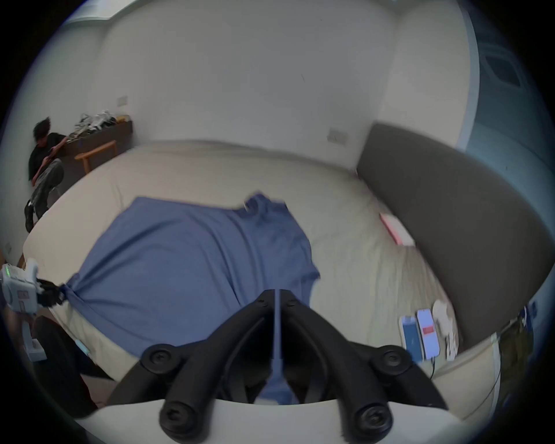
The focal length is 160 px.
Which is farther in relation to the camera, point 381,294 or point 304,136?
point 304,136

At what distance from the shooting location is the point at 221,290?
329 mm

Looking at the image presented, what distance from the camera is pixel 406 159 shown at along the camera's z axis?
69.9 centimetres

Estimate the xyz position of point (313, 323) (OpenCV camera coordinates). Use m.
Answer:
(0.017, 0.049, 0.069)

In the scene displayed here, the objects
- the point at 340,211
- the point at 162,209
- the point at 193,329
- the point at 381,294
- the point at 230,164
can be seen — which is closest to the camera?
the point at 193,329

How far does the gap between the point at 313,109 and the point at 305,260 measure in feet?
3.880

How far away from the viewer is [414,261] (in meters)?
0.516

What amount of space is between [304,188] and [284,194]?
146 mm

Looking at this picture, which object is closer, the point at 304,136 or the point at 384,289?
the point at 384,289

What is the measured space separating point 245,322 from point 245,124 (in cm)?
139.6

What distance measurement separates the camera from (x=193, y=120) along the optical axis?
1.109 meters

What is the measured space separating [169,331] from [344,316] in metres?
0.383

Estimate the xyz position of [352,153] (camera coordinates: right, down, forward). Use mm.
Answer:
(655, -603, 1261)

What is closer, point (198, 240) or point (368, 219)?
point (198, 240)

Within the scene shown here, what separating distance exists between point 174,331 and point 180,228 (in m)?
0.301

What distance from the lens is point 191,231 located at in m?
0.443

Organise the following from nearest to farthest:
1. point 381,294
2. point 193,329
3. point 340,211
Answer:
point 193,329, point 381,294, point 340,211

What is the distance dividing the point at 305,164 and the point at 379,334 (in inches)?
43.41

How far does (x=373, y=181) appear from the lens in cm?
102.3

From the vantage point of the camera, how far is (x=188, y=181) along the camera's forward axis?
0.664 meters

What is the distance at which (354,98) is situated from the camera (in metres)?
0.970

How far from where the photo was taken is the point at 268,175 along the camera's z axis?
2.787 ft

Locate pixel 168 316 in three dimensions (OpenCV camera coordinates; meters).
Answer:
(-0.221, 0.192, 0.248)
